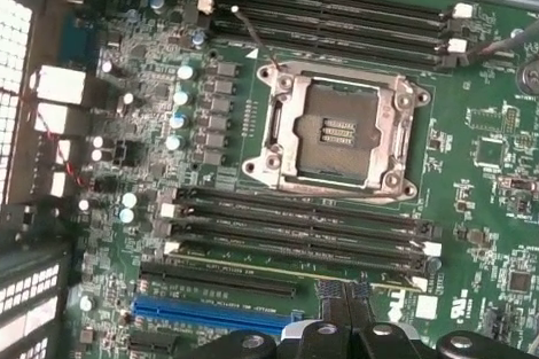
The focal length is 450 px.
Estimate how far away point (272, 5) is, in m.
0.27
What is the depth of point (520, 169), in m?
0.27
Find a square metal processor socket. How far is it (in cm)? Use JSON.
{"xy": [338, 122], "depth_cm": 26.6}
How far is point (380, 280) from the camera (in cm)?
26.6
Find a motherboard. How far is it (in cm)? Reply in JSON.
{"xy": [295, 135], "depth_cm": 26.0}
